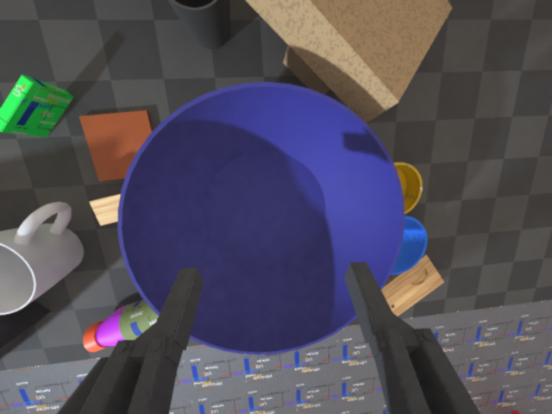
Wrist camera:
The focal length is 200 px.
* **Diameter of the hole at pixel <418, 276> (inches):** 1.1 inches
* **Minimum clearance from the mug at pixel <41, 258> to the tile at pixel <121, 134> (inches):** 1.3 inches
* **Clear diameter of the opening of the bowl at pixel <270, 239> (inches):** 8.8 inches
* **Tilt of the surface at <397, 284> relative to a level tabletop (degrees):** 1°
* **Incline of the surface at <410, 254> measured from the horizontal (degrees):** 51°
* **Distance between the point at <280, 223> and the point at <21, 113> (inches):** 10.0 inches
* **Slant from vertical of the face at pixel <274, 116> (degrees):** 27°
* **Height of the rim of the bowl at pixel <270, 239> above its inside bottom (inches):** 3.1 inches
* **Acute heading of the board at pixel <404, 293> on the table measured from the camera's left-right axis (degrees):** 39°
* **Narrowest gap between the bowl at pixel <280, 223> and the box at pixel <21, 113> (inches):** 4.7 inches
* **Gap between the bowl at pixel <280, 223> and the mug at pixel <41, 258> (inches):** 3.5 inches
